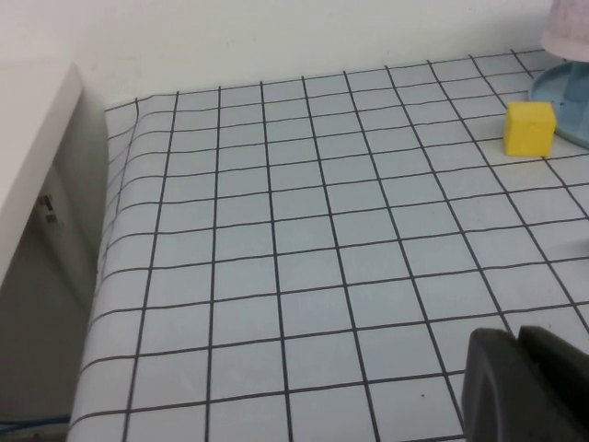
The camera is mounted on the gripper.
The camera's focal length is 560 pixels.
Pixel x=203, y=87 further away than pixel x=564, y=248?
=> Yep.
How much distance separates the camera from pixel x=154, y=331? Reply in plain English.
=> The camera sees pixel x=154, y=331 at a depth of 40.8 cm.
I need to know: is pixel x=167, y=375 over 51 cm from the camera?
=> Nope.
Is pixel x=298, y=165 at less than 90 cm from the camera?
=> Yep.
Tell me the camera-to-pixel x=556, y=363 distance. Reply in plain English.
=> The range from the camera to pixel x=556, y=363 is 9.8 cm.
